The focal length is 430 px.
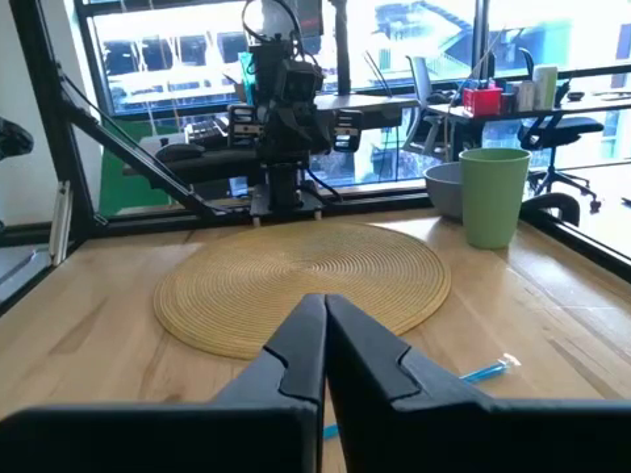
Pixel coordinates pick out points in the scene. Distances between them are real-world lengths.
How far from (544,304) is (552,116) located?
2.217m

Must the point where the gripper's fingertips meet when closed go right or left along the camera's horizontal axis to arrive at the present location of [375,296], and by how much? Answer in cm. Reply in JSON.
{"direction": "right", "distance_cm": 6.2}

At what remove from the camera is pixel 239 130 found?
55.0cm

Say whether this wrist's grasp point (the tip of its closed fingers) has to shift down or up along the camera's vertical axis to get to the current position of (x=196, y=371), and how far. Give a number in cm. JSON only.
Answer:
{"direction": "down", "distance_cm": 10.1}

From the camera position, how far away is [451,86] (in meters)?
3.573

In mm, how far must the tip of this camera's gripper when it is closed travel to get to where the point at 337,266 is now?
446

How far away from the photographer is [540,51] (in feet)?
11.512

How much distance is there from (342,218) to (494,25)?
3412mm

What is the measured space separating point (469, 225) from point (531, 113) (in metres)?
2.012

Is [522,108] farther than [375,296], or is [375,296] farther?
[522,108]

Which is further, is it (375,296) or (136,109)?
(136,109)

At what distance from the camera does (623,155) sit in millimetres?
3727

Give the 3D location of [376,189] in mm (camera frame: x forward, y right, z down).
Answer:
(816, 114, -88)

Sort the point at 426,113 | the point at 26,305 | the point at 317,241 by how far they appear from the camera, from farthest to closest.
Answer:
the point at 426,113, the point at 317,241, the point at 26,305

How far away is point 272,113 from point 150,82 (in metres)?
3.149

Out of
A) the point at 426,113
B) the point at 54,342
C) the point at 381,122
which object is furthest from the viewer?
the point at 426,113

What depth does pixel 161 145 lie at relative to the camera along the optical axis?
1147 mm

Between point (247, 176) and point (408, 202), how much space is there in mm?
421

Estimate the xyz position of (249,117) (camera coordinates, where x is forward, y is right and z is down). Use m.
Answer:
(0.550, -0.087, -0.154)

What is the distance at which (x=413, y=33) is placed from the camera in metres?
3.424

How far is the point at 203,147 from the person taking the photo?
1.076 m

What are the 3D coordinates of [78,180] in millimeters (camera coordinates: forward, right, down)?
(690, -399, -94)

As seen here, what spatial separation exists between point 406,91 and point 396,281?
3362 mm

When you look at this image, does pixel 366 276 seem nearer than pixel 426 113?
Yes

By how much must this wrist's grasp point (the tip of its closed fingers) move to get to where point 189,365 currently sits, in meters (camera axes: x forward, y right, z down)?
(0.270, -0.118, 0.099)

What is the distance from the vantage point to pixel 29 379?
37.2 cm

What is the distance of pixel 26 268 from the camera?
0.620 metres
